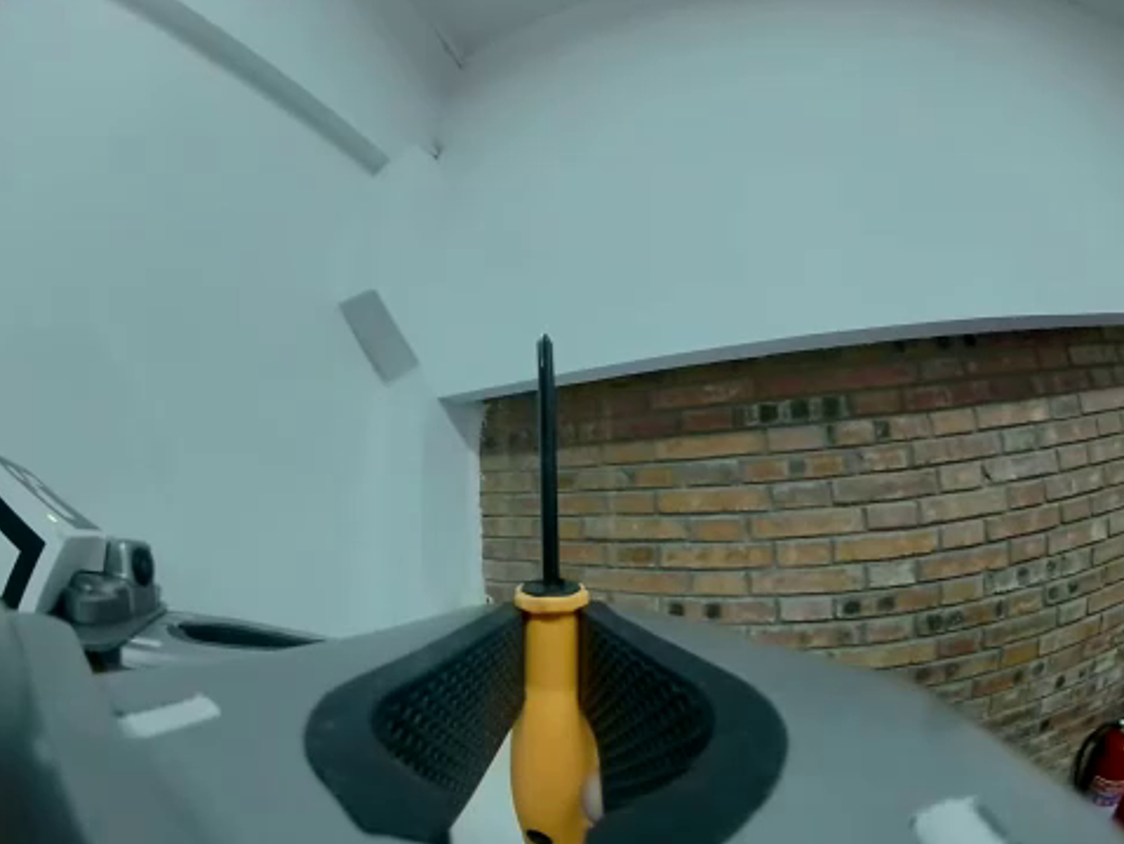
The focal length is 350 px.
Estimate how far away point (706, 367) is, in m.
0.748
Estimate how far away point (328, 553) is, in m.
0.658
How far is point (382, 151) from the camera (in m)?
0.831
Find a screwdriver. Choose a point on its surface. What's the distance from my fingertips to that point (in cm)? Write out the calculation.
Where the fingertips would meet: at (534, 597), depth: about 10.7 cm
Screwdriver: at (551, 744), depth: about 9.0 cm
Ahead = object depth - fingertip depth = 9.0 - 10.7 = -1.7 cm
Right of the fingertips: about 0.5 cm
Down from the fingertips: about 4.6 cm
Straight-line distance = sqrt(ahead^2 + right^2 + down^2) = sqrt((-1.7)^2 + 0.5^2 + 4.6^2) = 4.9 cm
